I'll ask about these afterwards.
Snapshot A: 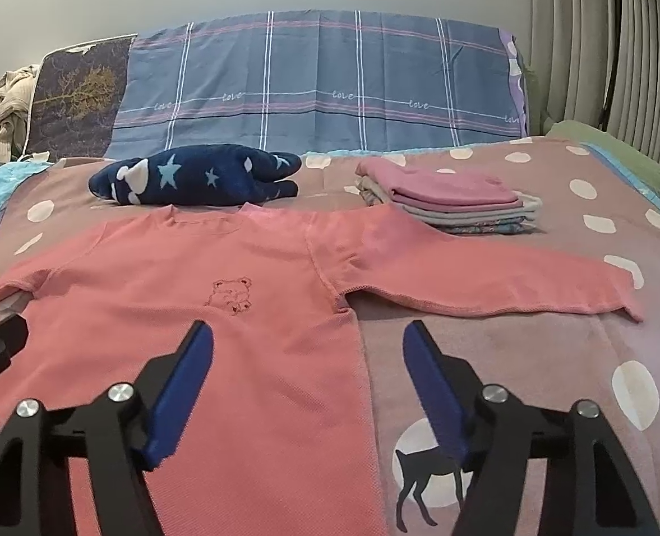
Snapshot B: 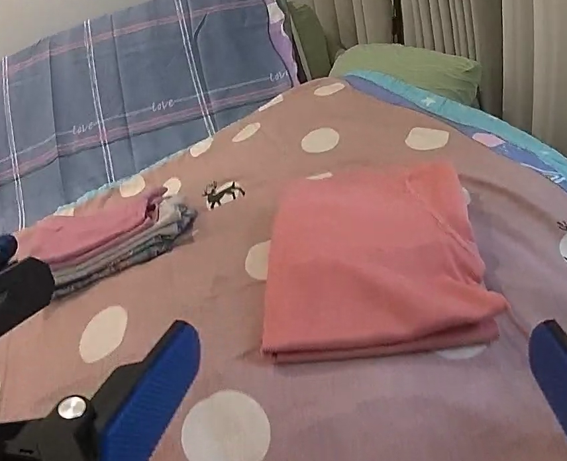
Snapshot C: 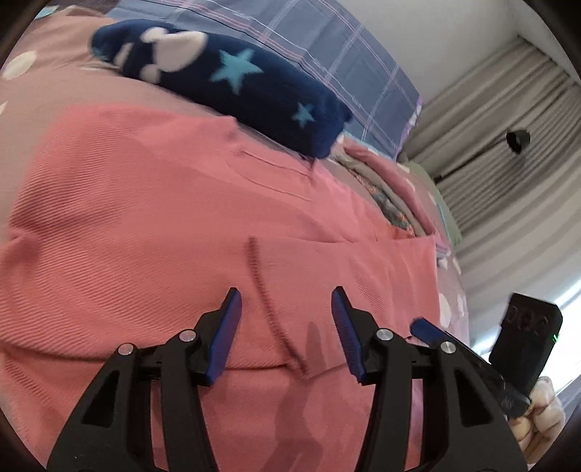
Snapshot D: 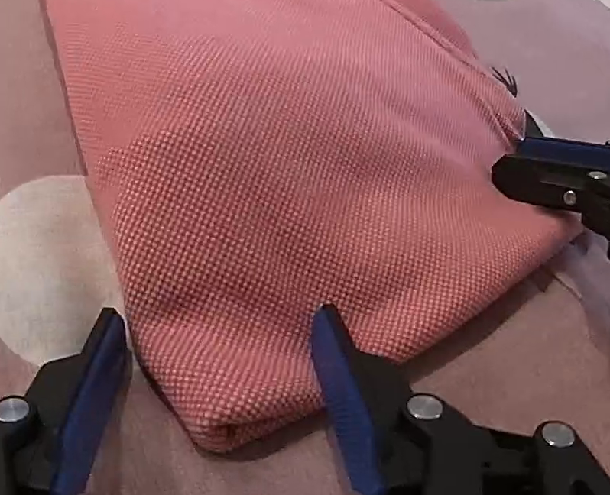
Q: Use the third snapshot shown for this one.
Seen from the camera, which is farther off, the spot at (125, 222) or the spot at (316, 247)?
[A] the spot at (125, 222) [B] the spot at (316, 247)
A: B
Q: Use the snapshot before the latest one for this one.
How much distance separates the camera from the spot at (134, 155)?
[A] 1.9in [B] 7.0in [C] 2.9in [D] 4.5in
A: D
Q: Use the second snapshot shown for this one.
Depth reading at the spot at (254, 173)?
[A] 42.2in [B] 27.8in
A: B
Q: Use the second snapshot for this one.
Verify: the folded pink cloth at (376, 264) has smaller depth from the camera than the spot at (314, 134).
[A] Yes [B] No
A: A
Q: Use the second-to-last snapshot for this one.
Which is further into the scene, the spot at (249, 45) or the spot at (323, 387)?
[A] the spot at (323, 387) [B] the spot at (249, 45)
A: B
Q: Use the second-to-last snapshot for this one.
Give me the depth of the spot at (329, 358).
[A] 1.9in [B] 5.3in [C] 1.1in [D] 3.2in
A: B
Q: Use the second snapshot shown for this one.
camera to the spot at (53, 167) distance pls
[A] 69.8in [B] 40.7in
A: B
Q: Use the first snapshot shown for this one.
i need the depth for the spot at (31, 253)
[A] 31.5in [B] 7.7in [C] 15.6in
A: C
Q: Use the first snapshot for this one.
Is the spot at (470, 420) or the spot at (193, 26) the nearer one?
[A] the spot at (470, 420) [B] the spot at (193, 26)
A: A
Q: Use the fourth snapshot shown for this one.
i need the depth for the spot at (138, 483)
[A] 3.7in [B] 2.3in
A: A
